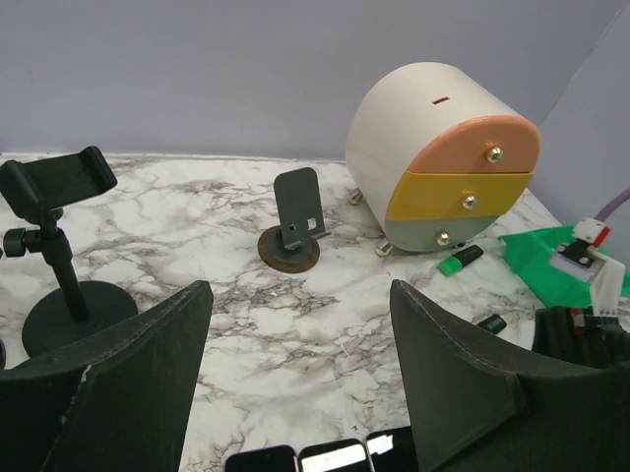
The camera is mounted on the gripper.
Along the gripper's axis, how far is the black clamp holder near (x=287, y=246) ahead of the jaws?

About 249 mm

In which direction and by how much should the end effector translate sideways to align with the black clamp holder near (x=287, y=246)?

34 mm to the left

How far am I from the black phone near (x=279, y=452), measured at the fingertips?

About 302 mm

